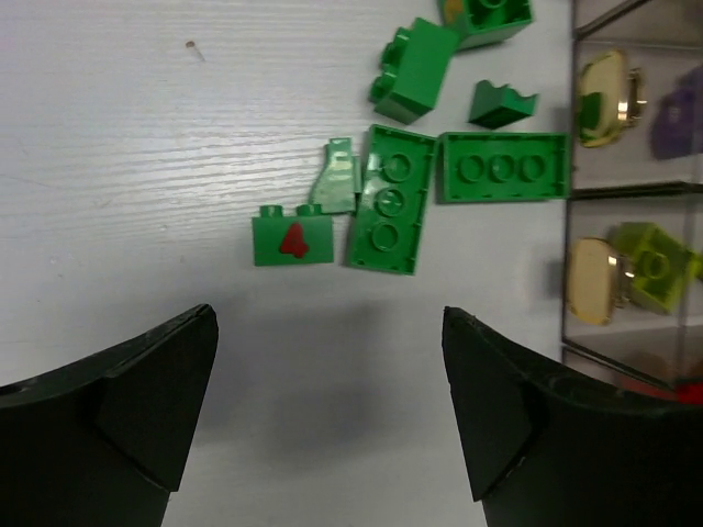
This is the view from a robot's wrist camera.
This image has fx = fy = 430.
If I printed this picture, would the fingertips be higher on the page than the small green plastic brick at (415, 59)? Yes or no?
no
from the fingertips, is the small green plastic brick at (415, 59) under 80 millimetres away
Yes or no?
no
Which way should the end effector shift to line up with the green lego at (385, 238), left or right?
right
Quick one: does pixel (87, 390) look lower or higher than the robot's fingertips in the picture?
lower
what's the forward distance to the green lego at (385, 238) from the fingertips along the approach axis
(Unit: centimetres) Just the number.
5.6
